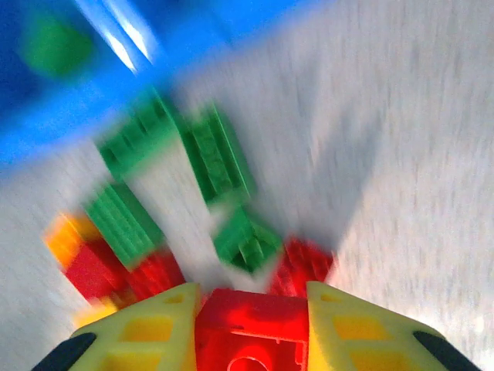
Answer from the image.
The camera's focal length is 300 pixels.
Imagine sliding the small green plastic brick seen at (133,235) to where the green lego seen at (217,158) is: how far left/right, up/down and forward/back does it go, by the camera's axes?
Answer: right 0.063 meters, up 0.053 meters, back 0.019 meters
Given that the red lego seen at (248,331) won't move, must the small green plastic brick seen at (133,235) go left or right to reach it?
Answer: right
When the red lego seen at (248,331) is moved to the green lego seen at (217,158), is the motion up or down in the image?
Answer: up
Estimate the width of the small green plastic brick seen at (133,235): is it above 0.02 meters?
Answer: yep
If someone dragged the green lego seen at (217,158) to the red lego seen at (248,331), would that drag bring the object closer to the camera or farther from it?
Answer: closer
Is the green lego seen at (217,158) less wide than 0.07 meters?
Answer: yep
